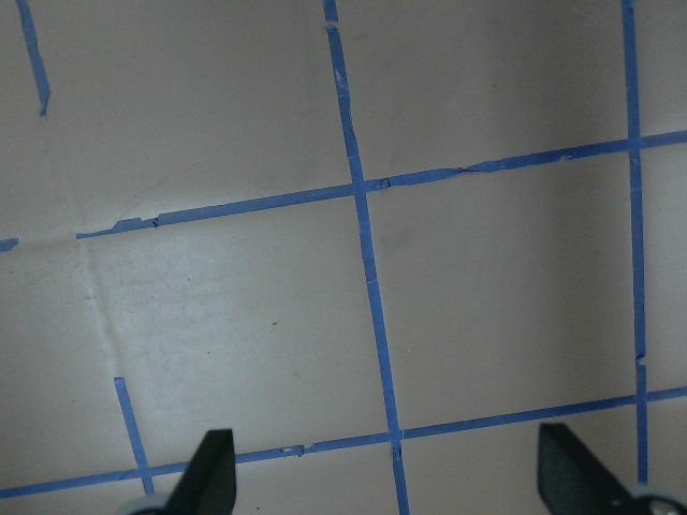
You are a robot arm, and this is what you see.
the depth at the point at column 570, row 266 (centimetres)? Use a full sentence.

Seen from the camera, the point at column 570, row 266 lies at a depth of 44.8 cm.

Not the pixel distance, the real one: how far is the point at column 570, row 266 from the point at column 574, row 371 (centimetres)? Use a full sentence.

The actual distance between the point at column 570, row 266 and the point at column 574, row 371 is close to 10.3 cm.

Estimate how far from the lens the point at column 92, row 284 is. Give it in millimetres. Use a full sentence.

From where the picture was taken, the point at column 92, row 284 is about 444 mm away.

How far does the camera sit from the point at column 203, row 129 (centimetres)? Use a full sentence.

The range from the camera to the point at column 203, row 129 is 41.8 cm.

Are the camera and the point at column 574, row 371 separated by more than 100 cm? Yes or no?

No.

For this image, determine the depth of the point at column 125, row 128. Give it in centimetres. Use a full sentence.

From the viewpoint of this photo, the point at column 125, row 128 is 41.7 cm away.

